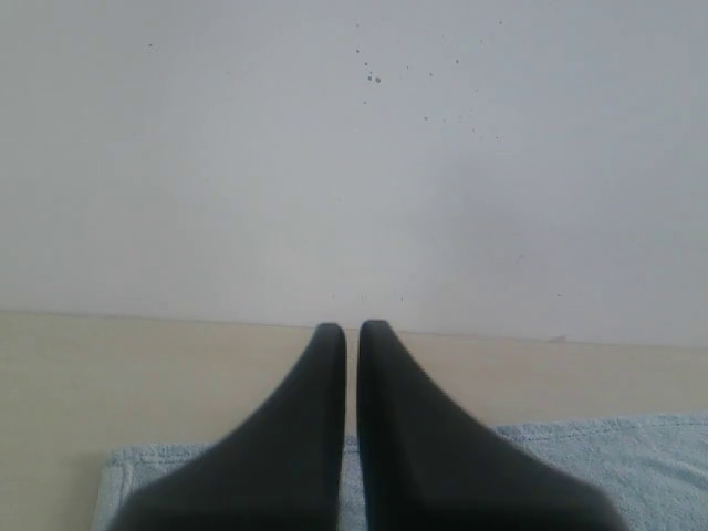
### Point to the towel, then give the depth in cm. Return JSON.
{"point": [620, 465], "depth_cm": 48.6}

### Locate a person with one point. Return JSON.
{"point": null}

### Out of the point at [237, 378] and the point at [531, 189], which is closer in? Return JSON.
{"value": "point at [237, 378]"}

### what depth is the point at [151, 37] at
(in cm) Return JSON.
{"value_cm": 57.1}

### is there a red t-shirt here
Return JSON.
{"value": false}

